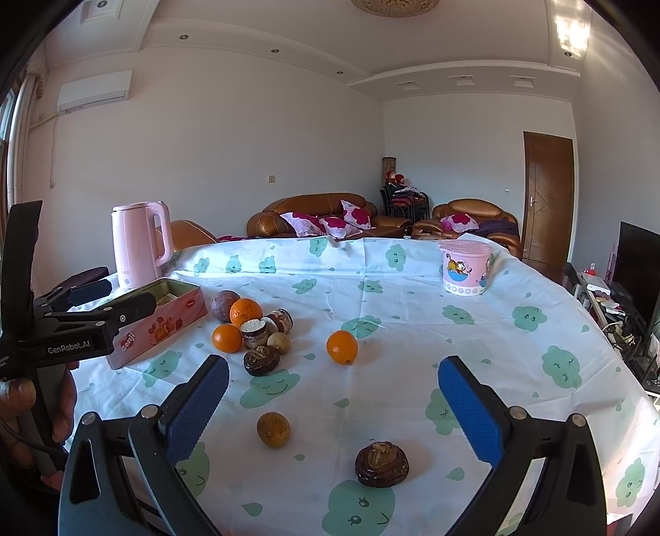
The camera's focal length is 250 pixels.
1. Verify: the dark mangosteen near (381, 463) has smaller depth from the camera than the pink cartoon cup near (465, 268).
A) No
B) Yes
B
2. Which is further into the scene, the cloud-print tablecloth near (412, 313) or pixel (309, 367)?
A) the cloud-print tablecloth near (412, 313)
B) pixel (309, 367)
A
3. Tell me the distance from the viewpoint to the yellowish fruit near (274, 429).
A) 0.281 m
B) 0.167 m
B
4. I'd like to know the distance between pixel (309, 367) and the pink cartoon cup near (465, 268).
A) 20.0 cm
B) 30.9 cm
B
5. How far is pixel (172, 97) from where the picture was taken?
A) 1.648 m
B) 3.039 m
A
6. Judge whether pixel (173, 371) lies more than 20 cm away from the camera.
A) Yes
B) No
A
